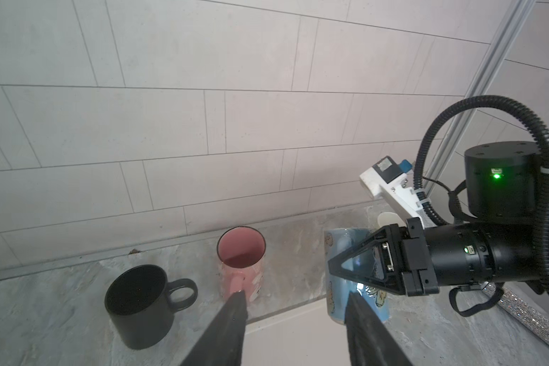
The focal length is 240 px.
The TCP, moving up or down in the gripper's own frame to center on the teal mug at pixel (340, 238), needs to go 13 centimetres down.
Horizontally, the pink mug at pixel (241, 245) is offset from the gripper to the left.
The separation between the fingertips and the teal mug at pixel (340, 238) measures 22 centimetres.
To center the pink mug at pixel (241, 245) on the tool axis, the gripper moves 11 centimetres left and 25 centimetres down.
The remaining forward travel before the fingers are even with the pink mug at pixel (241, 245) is 28 centimetres.
